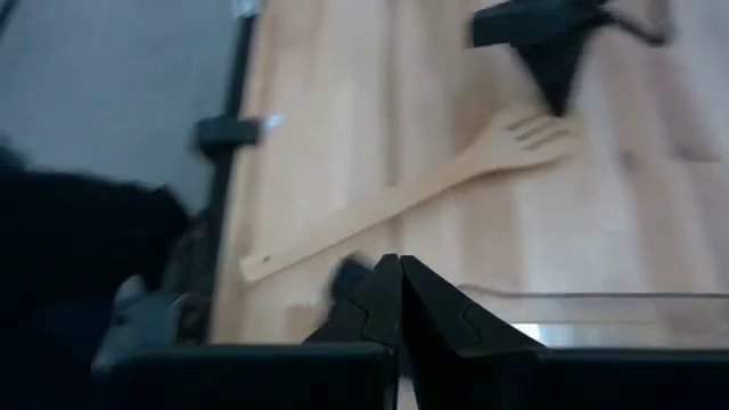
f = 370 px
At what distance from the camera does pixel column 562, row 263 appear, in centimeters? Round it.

27 centimeters.

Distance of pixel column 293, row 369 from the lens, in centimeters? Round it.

3 centimeters.

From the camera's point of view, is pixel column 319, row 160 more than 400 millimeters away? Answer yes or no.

No.

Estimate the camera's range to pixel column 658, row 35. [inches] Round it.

14 inches.

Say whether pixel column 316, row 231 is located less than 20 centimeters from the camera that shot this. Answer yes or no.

No.

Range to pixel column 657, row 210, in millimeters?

285 millimeters.

